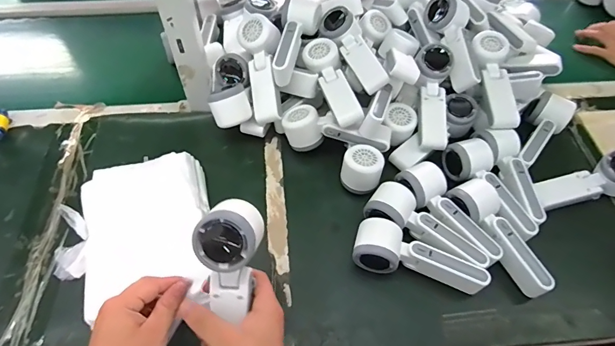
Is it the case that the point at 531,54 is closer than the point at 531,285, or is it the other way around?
the point at 531,285

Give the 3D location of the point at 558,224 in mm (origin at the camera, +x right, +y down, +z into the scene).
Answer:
(383, 78, 594)

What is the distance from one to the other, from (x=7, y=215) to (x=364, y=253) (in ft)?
1.68

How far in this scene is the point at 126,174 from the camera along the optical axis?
54.9cm

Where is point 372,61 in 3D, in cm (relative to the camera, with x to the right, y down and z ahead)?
(9.7, -16.8, 58.6)

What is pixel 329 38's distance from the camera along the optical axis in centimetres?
62.9

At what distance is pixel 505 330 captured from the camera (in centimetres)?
47.9

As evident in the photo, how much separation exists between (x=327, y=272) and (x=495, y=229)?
23.2cm

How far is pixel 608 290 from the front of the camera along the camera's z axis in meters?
0.53

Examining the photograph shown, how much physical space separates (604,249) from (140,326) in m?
0.62

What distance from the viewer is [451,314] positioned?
491 mm

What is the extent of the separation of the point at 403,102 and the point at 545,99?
0.23m

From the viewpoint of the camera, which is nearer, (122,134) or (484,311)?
(484,311)

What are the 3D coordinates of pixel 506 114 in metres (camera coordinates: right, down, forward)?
(0.300, -0.088, 0.589)

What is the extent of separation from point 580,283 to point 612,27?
1.860 ft

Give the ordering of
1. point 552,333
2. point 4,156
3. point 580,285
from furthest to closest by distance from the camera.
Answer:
point 4,156, point 580,285, point 552,333

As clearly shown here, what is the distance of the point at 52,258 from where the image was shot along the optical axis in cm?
51.4

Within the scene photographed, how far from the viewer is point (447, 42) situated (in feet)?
2.12

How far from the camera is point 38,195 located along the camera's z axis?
1.897 ft

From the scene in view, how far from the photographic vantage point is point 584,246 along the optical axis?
1.883ft

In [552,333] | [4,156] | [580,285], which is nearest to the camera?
[552,333]

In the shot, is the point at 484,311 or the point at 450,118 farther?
the point at 450,118

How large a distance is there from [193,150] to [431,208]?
37.5cm
